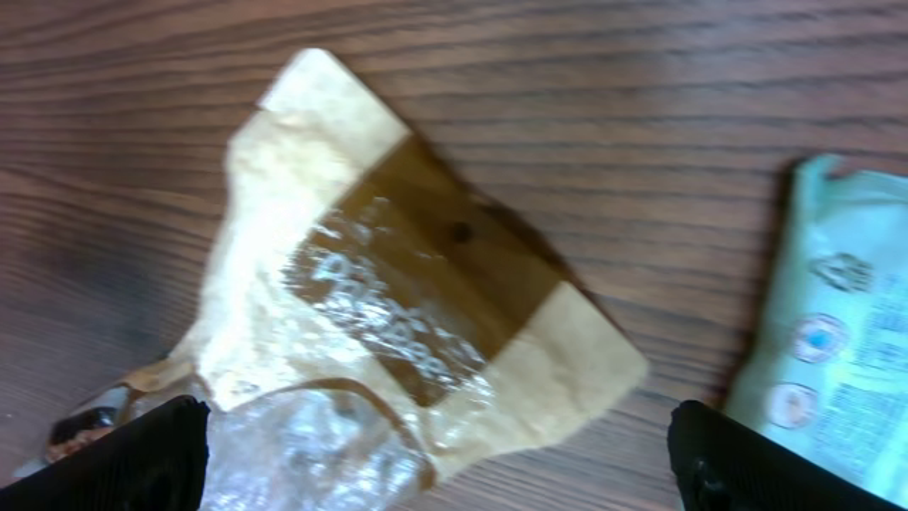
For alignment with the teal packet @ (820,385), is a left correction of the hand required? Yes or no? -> no
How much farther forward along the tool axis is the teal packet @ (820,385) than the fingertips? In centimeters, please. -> 2.0
